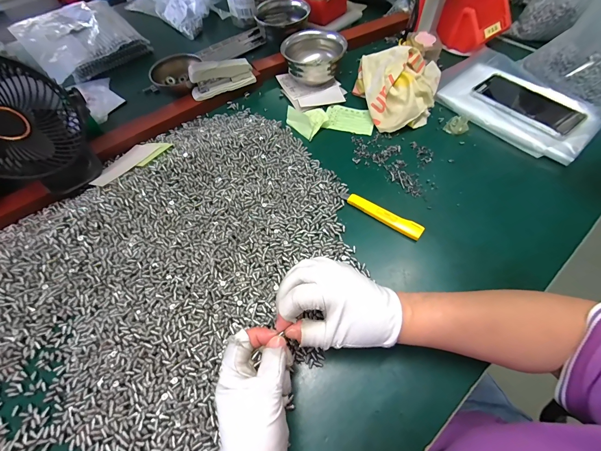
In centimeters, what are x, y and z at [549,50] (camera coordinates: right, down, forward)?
(43.0, -30.2, 47.3)

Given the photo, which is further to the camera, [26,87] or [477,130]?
[477,130]

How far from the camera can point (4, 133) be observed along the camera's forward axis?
0.335 meters

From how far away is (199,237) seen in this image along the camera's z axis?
1.291ft

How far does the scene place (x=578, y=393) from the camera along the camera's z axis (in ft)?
0.800

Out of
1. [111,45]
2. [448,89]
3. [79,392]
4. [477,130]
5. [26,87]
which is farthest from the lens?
[111,45]

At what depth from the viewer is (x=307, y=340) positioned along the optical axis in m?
0.250

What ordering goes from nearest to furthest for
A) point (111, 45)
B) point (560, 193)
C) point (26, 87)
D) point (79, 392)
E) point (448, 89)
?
point (79, 392)
point (26, 87)
point (560, 193)
point (448, 89)
point (111, 45)

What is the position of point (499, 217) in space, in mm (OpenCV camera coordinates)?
(287, -11, 394)

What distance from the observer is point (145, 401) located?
0.965 ft

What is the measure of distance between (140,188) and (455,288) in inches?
18.08

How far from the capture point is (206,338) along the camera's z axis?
1.039ft

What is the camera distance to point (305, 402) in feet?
0.956

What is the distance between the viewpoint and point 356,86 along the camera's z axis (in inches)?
21.21

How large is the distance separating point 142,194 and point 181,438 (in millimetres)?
316

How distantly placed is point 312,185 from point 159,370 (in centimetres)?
31.3

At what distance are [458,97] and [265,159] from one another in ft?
1.245

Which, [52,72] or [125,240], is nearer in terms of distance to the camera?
[125,240]

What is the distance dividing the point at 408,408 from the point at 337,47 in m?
0.606

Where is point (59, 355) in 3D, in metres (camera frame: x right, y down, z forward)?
(-0.288, 0.156, 0.327)

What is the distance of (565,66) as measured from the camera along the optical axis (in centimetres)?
45.1

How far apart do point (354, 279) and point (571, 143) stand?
452 mm

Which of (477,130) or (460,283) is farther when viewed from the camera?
(477,130)
